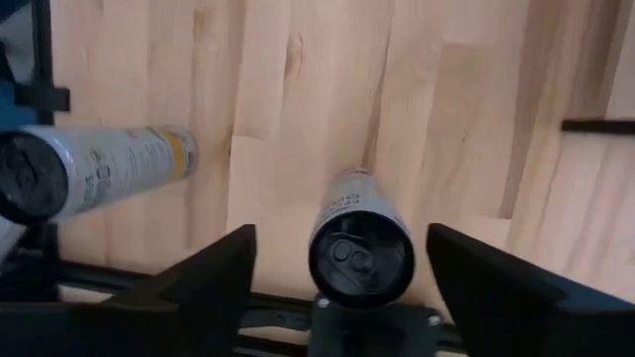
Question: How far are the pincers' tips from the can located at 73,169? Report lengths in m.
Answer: Around 0.163 metres

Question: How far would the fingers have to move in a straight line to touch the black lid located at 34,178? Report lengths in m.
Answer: Around 0.180 metres

